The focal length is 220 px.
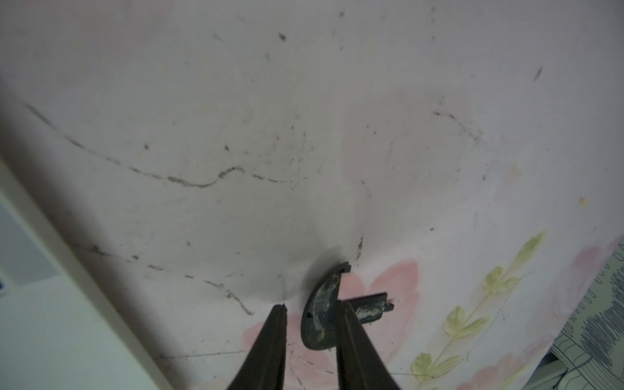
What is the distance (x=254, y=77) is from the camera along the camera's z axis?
0.066 m

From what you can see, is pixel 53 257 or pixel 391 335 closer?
pixel 53 257

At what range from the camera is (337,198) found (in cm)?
9.1

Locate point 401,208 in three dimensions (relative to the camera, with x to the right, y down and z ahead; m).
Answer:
(0.044, 0.008, 0.103)

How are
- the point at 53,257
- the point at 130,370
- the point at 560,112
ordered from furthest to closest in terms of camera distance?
1. the point at 560,112
2. the point at 130,370
3. the point at 53,257

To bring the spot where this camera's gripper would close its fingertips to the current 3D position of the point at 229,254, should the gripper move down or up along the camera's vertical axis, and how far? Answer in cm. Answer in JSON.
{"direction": "up", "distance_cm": 2.7}

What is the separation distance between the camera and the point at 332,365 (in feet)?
0.454

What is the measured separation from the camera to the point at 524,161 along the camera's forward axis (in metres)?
0.114

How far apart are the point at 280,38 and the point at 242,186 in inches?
1.78

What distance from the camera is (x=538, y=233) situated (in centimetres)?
14.5

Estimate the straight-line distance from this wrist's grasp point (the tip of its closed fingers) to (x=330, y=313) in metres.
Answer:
0.021

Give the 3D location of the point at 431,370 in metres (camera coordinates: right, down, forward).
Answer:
(0.102, 0.140, 0.182)

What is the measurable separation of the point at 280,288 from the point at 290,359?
2.05 inches

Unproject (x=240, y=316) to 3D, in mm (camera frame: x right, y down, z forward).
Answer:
(-32, 54, 101)

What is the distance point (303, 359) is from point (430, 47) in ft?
0.508

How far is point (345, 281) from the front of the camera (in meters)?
0.112

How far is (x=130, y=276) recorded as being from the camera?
0.079 m

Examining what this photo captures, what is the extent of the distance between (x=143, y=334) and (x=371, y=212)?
0.353 ft

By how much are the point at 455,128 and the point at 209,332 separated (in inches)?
5.42

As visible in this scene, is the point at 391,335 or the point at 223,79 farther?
the point at 391,335

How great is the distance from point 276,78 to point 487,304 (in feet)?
0.680

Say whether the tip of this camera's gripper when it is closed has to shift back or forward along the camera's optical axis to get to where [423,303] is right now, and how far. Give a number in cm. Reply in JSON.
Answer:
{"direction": "forward", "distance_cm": 4.4}

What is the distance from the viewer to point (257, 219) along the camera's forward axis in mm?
84

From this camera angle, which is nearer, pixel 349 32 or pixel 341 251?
pixel 349 32

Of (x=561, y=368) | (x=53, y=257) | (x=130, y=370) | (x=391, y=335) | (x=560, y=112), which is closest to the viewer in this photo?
(x=53, y=257)

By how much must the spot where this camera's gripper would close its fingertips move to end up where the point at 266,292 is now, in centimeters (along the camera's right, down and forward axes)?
(-2.0, -0.8, 0.4)

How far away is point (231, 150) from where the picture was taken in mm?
72
